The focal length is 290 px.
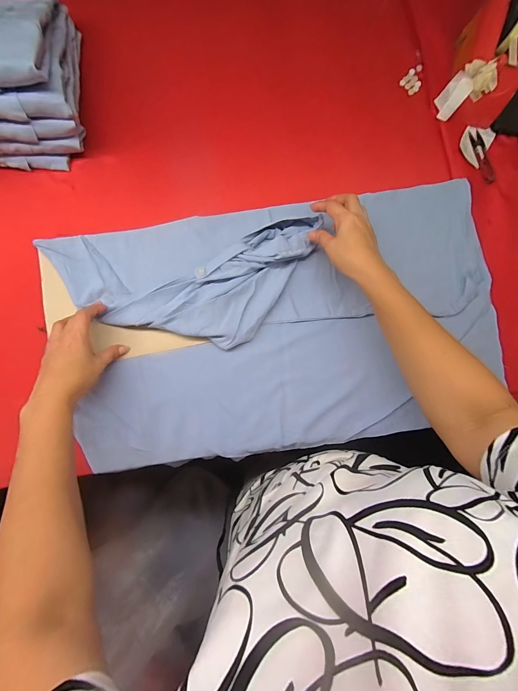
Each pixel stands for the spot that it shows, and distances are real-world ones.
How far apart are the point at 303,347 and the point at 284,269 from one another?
0.410 ft

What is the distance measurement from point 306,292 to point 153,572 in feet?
2.797

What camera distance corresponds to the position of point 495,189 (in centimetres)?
49.1

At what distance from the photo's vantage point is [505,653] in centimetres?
14.1

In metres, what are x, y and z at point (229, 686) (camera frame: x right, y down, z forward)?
(-0.017, 0.192, 0.169)

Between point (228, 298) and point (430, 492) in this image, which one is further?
point (228, 298)

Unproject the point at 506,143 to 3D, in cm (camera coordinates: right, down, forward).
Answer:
(43.8, -35.9, 50.5)

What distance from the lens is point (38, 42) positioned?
36.2 centimetres

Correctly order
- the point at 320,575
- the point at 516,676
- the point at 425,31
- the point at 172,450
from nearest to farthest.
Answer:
the point at 516,676
the point at 320,575
the point at 172,450
the point at 425,31

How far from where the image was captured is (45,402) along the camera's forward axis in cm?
32.4

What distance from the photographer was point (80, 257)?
0.443 m

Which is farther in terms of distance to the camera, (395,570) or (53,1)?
(53,1)

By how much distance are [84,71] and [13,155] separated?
0.213 meters

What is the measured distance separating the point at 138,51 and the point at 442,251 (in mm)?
707

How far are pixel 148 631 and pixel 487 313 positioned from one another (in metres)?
0.925

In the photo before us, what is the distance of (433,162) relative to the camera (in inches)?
19.84

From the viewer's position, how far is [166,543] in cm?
84.4

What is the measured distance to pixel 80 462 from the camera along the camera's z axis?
16.07 inches

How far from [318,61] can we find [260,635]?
0.880 meters

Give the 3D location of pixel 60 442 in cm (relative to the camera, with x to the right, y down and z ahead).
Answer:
(-22.0, 10.6, 32.1)

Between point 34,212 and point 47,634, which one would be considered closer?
point 47,634

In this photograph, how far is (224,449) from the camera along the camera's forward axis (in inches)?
16.82

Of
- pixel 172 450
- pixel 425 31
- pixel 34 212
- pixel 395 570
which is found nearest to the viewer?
pixel 395 570
